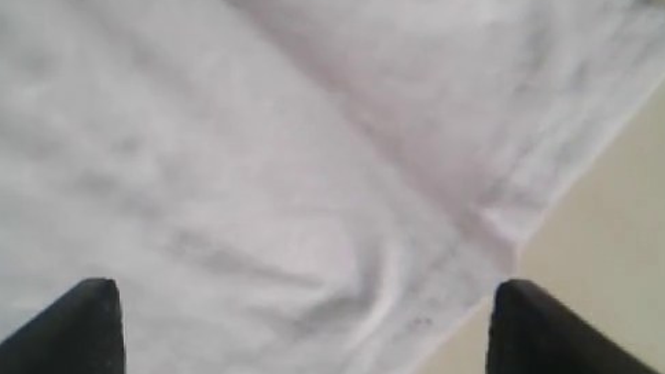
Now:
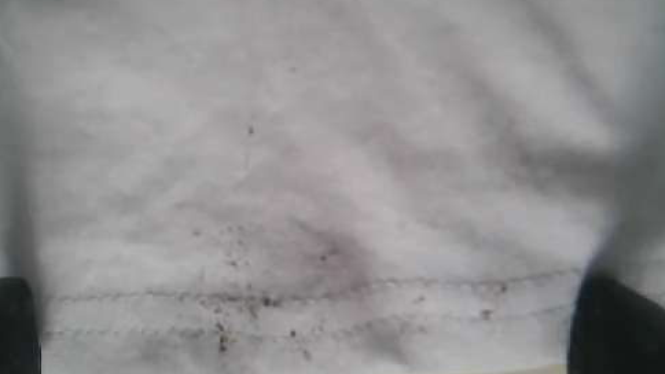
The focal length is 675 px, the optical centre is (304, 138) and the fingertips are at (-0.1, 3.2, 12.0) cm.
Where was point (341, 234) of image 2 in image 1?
out of view
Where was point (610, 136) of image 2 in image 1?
[320, 291]
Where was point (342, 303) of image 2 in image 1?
out of view
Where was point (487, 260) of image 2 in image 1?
out of view
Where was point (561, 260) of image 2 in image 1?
[343, 353]
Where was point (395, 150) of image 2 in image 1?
[245, 358]
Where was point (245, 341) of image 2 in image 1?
out of view
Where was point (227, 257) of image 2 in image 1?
out of view
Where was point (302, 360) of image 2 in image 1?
out of view
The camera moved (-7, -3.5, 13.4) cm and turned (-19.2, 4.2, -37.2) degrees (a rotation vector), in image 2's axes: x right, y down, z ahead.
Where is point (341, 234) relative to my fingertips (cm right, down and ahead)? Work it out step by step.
Match in image 1: out of view, so can't triangulate
Estimated depth ≈ 11.7 cm
Right of the camera = (x − centre x) × depth ÷ focal length = (341 − 304) × 11.7 ÷ 675 = 0.6 cm
Down from the camera = (y − centre y) × depth ÷ focal length = (234 − 138) × 11.7 ÷ 675 = 1.7 cm
From the fingertips = (right, down, depth) − fingertips = (0.6, 1.7, 11.7) − (-0.1, 3.2, 12.0) = (0.7, -1.5, -0.3) cm
Between the fingers? maybe
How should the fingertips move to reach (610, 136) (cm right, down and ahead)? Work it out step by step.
Match in image 1: (320, 291)
Lens distortion: small
With the camera's turn undone = (320, 291) rotated by (19.2, -4.2, 37.2) degrees = (250, 41)
Disparity in x = 250 − 610 = -360 px
Pixels from centre = 250 − 304 = -54 px
Depth = (focal length × move right − pixels from centre × move ahead) ÷ disparity = (675 × (-7) − (-54) × 13.4) ÷ (-360) = (-4725 − (-723.6)) ÷ (-360) = -4001.4 ÷ (-360) = 11.1 cm
Right of the camera = (x − centre x) × depth ÷ focal length = (610 − 304) × 11.1 ÷ 675 = 5.0 cm
Down from the camera = (y − centre y) × depth ÷ focal length = (136 − 138) × 11.1 ÷ 675 = 0.0 cm
From the fingertips = (right, down, depth) − fingertips = (5.0, 0.0, 11.1) − (-0.1, 3.2, 12.0) = (5.1, -3.2, -0.9) cm
Between the fingers? no
